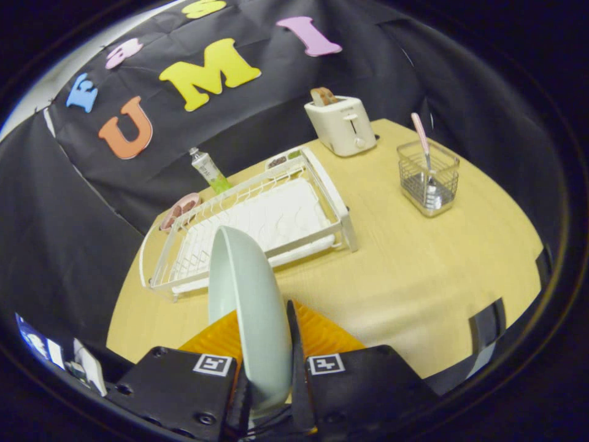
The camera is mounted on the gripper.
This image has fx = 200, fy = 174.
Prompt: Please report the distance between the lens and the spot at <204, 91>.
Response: Roughly 21.2 inches

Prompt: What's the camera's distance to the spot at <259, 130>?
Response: Roughly 27.9 inches

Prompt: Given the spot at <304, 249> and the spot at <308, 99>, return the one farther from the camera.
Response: The spot at <308, 99>

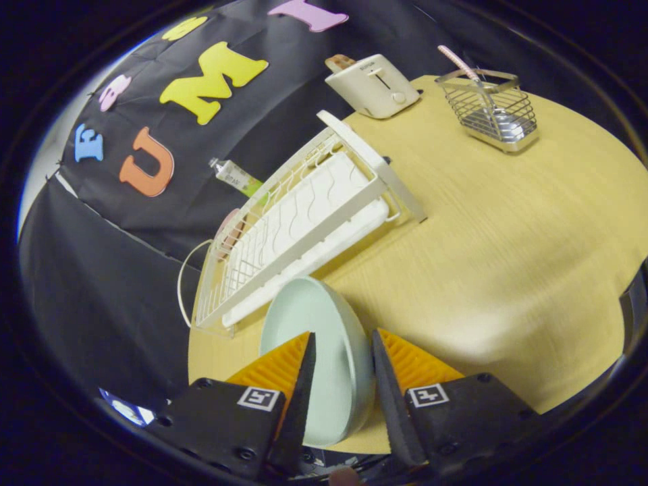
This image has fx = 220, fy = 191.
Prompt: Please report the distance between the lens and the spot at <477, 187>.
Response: Roughly 6.7 inches

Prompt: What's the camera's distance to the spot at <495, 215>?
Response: Roughly 5.7 inches

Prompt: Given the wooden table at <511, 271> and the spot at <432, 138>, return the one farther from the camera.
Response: The spot at <432, 138>

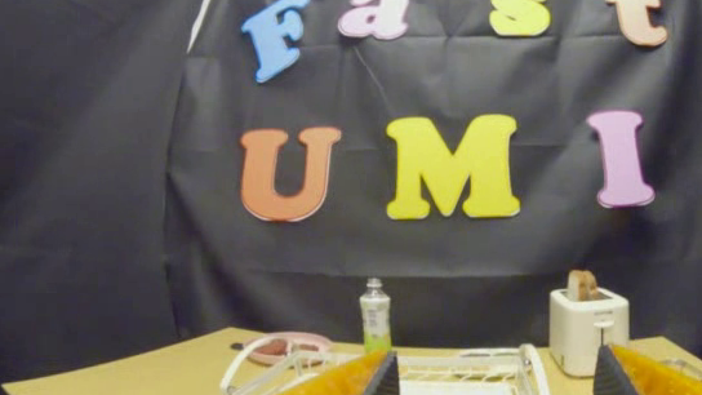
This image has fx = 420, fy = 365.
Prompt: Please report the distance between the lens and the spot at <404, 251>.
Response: Roughly 41.5 inches

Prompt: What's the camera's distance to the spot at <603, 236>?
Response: Roughly 36.0 inches

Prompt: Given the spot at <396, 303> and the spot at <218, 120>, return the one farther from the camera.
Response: The spot at <218, 120>

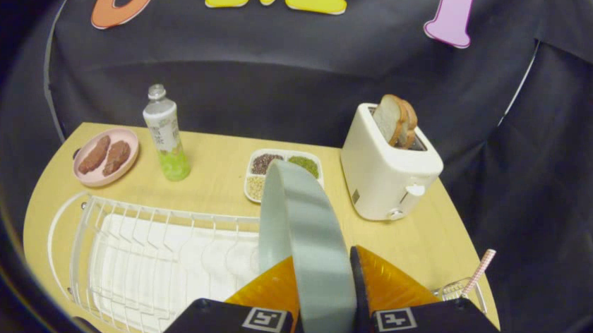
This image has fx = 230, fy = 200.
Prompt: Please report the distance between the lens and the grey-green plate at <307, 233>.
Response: Roughly 4.1 inches

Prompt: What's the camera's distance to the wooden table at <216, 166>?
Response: Roughly 20.4 inches

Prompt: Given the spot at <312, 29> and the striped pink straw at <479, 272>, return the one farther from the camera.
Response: The spot at <312, 29>

